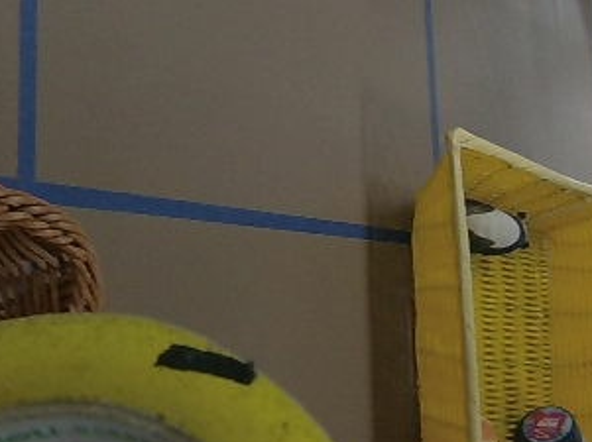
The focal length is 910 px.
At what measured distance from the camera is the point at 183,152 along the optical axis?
20.13 inches

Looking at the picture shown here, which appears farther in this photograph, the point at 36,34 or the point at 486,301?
the point at 486,301

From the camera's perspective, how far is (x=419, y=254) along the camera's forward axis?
2.206ft

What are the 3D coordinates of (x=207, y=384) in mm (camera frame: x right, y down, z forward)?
(-13, 24, 140)

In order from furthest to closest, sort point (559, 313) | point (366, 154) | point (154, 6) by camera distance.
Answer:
point (559, 313), point (366, 154), point (154, 6)

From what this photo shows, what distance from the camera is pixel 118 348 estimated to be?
5.61 inches

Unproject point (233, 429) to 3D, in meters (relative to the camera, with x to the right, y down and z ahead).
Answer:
(-0.009, 0.030, 0.137)

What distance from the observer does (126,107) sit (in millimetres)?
480

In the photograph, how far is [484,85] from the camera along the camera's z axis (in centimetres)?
82.5

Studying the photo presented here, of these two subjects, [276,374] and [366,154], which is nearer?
[276,374]

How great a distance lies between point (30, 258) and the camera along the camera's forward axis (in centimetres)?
35.6

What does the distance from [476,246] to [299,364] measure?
0.21 metres

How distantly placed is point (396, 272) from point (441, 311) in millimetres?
48

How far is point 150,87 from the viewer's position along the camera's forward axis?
495mm

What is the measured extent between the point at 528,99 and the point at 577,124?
124 mm

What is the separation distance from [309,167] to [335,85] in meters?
0.07

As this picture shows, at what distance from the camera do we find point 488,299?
0.77m

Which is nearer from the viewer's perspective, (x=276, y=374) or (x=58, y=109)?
(x=58, y=109)

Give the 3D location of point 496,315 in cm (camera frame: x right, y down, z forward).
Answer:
(16.7, 7.8, 77.9)

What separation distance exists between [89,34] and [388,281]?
0.30 meters

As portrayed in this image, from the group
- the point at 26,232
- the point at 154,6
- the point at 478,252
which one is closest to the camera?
the point at 26,232

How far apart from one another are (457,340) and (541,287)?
246 mm

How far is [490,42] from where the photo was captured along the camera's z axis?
846mm
